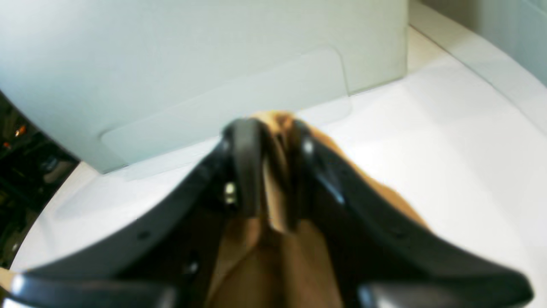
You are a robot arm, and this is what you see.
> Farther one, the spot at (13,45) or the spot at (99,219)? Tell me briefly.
I'd go with the spot at (99,219).
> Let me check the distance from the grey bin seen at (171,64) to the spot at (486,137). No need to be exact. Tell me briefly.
Estimated: 48 cm.
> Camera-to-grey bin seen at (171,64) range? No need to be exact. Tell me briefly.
The depth is 41 cm.
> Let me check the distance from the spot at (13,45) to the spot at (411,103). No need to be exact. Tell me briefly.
Approximately 66 cm.
